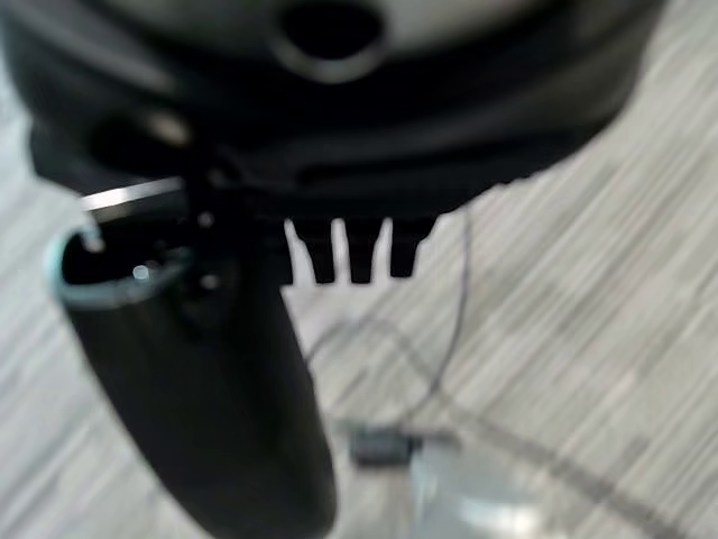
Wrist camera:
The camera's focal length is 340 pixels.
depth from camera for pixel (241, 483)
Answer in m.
0.071
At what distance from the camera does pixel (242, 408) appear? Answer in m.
0.065
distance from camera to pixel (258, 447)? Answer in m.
0.070
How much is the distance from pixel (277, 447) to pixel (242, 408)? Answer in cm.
1.5
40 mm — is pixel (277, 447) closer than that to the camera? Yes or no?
no
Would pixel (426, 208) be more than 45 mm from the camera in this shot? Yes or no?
yes
